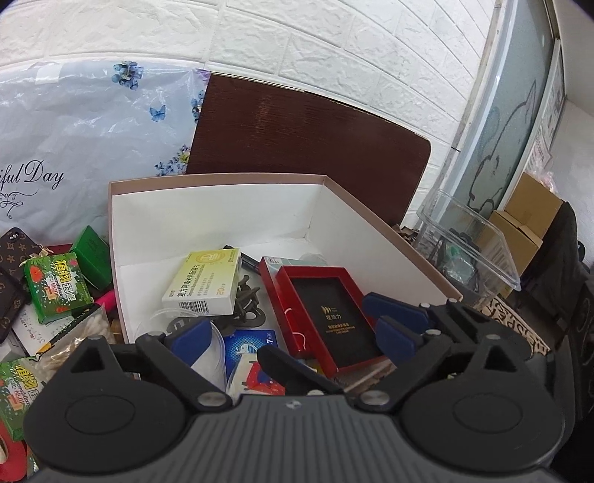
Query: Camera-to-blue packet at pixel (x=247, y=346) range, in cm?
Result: approx. 25.6 cm
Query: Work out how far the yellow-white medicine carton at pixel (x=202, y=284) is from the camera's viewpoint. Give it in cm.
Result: approx. 25.0 cm
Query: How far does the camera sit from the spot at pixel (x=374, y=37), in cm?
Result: approx. 33.8 cm
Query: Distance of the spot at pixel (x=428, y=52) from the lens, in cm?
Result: approx. 40.6 cm
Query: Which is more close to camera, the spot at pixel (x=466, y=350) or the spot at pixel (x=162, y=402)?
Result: the spot at pixel (x=162, y=402)
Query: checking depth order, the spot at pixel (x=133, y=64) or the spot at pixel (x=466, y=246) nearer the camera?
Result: the spot at pixel (x=133, y=64)
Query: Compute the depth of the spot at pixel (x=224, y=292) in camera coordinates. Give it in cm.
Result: approx. 23.7 cm
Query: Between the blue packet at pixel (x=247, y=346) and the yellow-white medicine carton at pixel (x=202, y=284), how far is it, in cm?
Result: approx. 7.3 cm
